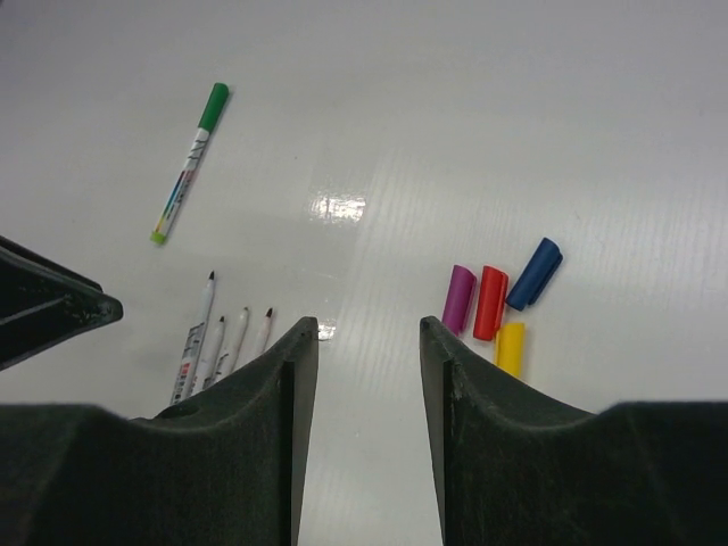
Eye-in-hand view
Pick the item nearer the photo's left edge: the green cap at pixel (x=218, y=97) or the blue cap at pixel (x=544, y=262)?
the green cap
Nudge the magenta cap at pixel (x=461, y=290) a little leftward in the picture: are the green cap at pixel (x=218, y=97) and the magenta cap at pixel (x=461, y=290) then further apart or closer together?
closer together
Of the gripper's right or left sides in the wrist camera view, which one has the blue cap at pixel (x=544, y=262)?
right
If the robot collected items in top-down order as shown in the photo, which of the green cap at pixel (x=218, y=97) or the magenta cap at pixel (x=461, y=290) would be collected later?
the magenta cap
